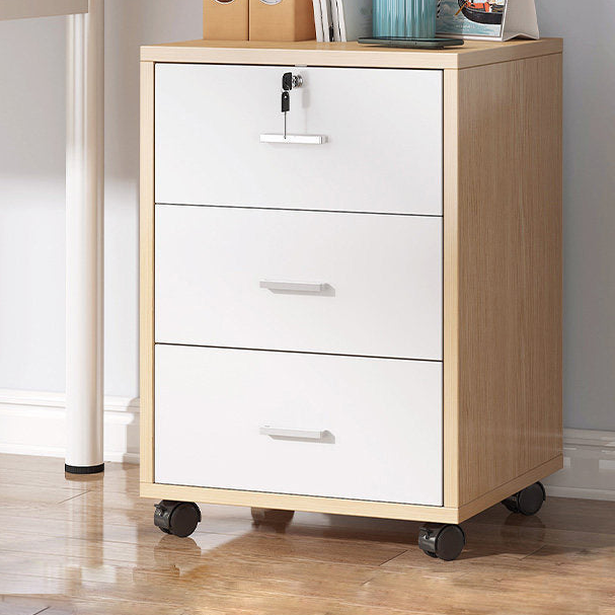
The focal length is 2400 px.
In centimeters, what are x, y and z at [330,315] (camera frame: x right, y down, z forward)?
(3, 1, 340)

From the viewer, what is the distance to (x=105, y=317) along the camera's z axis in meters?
4.45

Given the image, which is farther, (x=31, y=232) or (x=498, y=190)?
(x=31, y=232)

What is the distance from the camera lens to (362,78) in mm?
3292

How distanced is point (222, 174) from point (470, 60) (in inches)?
16.3

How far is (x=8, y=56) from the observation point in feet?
14.5

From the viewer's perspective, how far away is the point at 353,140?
332 cm

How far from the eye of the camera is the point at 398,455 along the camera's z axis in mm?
3395

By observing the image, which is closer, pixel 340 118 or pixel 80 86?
pixel 340 118

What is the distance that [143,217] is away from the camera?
3.52m

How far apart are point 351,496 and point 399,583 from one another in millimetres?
183

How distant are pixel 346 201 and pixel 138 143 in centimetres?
106

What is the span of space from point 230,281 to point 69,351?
0.80 meters

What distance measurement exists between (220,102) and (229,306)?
0.98 ft

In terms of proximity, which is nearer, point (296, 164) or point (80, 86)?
point (296, 164)

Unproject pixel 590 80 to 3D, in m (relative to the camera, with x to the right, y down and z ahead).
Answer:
(0.46, -0.37, 3.92)

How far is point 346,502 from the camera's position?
344cm

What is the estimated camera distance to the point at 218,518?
12.5 feet

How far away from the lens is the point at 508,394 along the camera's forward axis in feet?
11.8

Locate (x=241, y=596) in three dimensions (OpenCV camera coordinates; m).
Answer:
(-0.09, 0.39, 3.23)

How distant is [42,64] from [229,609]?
1.54 m
